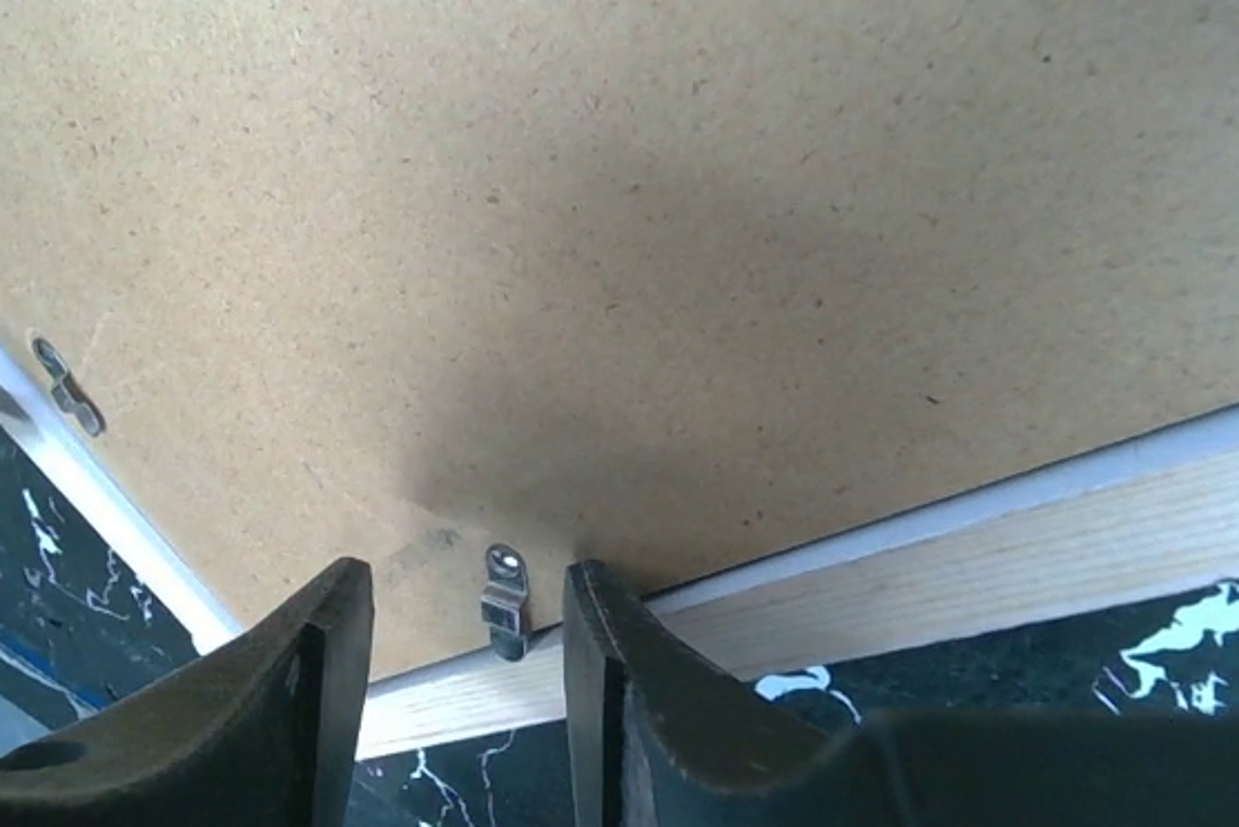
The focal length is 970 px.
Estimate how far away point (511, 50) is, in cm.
10.9
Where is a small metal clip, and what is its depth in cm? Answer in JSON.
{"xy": [67, 393], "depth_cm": 20.0}
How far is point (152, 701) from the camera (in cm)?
8.9
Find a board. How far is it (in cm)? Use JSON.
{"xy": [631, 244], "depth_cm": 11.6}
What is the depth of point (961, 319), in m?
0.101
